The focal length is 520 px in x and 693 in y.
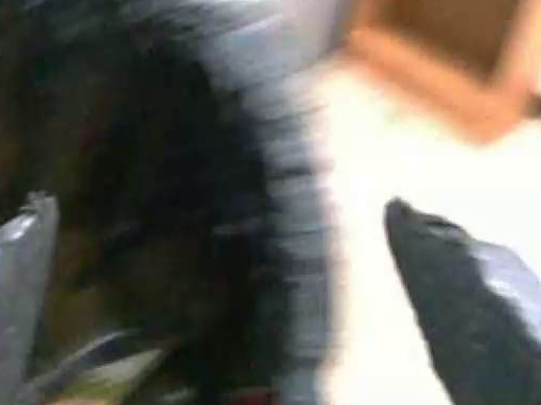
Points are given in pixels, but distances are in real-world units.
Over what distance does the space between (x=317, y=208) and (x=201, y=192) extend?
8.4cm

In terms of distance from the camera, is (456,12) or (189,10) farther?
(456,12)

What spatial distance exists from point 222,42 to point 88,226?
135 millimetres

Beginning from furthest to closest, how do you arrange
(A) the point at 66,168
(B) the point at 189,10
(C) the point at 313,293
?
(A) the point at 66,168, (B) the point at 189,10, (C) the point at 313,293

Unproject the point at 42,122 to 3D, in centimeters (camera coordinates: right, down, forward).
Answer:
(-13.2, -3.5, 28.4)

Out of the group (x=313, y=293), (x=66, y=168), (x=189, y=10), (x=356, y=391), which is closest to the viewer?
(x=313, y=293)

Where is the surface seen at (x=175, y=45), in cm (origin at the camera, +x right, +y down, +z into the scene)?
(-4.8, -5.9, 25.8)

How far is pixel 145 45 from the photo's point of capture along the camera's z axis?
26.6 cm

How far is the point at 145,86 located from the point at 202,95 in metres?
0.038

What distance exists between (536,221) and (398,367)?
0.503m

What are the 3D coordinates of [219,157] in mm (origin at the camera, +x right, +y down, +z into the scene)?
(-27, -17, 261)

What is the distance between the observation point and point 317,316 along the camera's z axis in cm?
20.7

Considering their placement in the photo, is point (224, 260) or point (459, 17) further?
point (459, 17)

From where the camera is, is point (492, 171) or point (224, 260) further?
point (492, 171)

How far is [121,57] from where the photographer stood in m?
0.273

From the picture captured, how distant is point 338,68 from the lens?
4.664ft

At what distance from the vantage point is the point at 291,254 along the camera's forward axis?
211mm

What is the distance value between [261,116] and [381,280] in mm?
662

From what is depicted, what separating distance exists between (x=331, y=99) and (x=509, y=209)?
416 mm

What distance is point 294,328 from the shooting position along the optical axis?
0.204 m

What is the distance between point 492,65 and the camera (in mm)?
1437

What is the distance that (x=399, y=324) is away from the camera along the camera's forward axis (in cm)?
79.2

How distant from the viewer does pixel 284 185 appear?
0.720 ft
